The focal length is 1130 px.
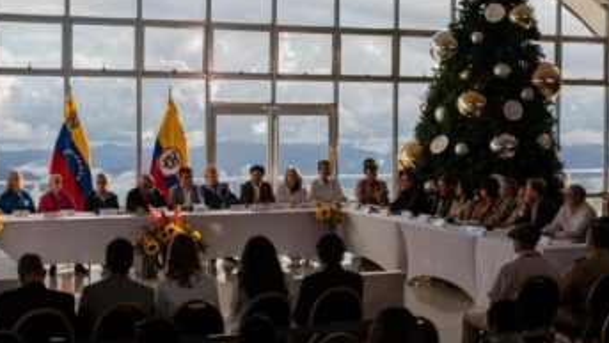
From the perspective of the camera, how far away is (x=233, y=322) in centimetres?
702

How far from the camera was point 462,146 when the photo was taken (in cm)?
1352

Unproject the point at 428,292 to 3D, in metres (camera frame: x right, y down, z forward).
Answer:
(1.27, 1.23, 11.43)

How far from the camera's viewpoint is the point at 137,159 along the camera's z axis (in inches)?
663

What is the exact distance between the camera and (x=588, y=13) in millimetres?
18941

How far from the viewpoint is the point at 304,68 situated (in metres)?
17.5

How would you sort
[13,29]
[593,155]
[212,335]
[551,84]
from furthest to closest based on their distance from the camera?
[593,155]
[13,29]
[551,84]
[212,335]

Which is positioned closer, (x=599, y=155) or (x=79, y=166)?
(x=79, y=166)

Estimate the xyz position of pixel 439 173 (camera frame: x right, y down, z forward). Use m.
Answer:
(1.67, 0.02, 13.84)

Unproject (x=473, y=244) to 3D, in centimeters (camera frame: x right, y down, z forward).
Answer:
(157, 68, 1044)

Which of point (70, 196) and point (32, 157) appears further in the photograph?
point (32, 157)

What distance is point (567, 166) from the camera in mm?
18967

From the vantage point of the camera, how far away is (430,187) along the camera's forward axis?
13.2 m

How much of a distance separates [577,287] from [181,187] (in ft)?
23.7

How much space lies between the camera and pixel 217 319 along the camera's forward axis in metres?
5.97

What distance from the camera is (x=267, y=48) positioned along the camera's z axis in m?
17.3

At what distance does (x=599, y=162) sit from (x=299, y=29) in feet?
19.6

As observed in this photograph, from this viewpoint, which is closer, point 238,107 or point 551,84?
point 551,84

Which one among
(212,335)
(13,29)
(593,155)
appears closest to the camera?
(212,335)

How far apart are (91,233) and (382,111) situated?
689 cm

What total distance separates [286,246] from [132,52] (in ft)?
15.8

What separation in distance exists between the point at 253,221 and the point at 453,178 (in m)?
2.53

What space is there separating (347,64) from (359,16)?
78cm
